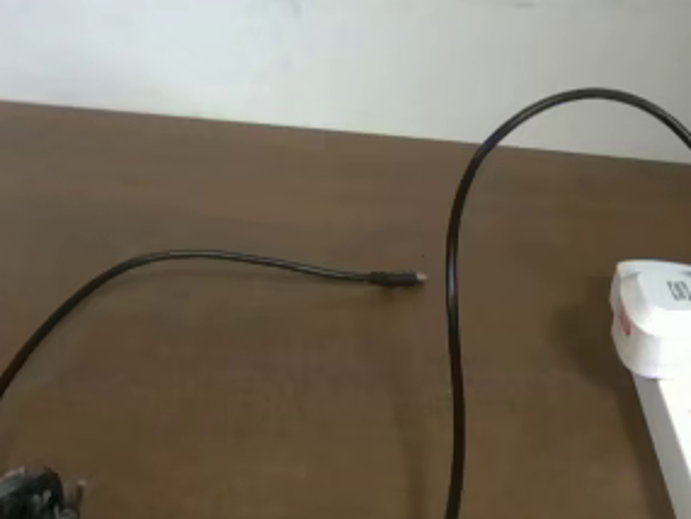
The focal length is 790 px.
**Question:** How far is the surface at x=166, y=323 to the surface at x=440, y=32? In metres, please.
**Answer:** Approximately 0.305 metres.

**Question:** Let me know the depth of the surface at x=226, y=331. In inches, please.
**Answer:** Approximately 16.0 inches.

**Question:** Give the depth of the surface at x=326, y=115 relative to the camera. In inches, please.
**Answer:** Approximately 24.4 inches.

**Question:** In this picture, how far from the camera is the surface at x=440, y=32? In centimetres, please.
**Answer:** Approximately 57.6 centimetres.

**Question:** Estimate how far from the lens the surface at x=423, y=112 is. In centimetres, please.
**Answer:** Approximately 61.2 centimetres.

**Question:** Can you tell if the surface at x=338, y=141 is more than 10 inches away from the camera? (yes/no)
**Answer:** Yes.

